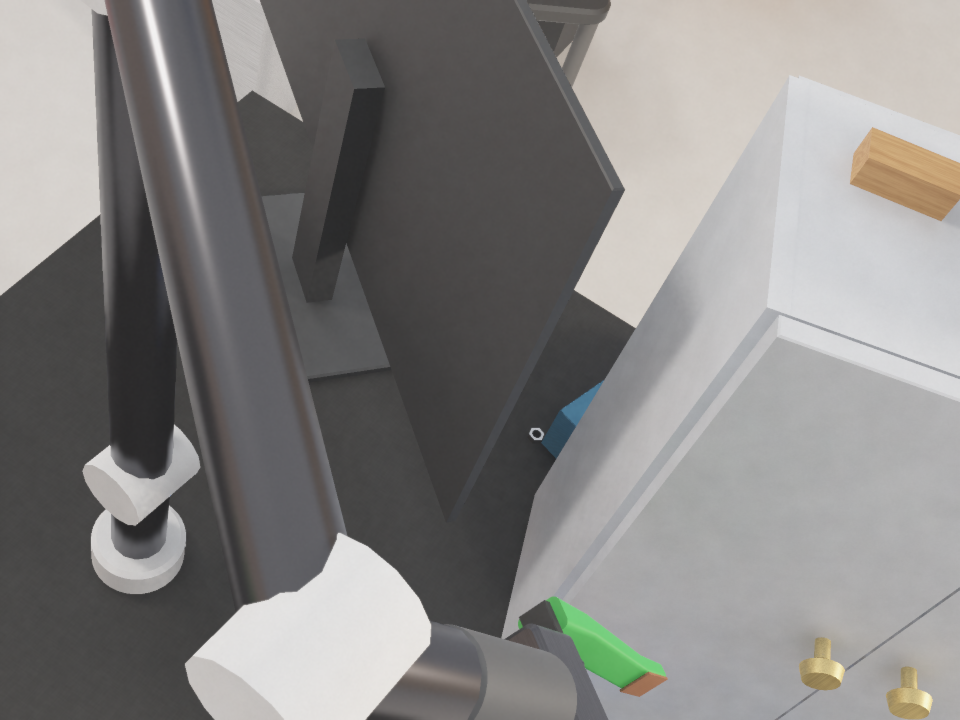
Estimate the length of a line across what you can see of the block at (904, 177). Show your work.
True size ≈ 3.2 cm
Edges: (895, 202), (918, 146)
Apparent size = √((918 − 895)² + (202 − 146)²) = 61 px
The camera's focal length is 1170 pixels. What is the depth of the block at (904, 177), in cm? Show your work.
Distance from the camera = focal length × true size / apparent size = 1170 × 3.2 / 61 = 61.4 cm
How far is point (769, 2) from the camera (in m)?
2.757
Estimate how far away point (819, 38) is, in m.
2.724
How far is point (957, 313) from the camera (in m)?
0.581
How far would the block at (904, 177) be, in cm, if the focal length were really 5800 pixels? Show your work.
Distance from the camera = focal length × true size / apparent size = 5800 × 3.2 / 61 = 304.3 cm
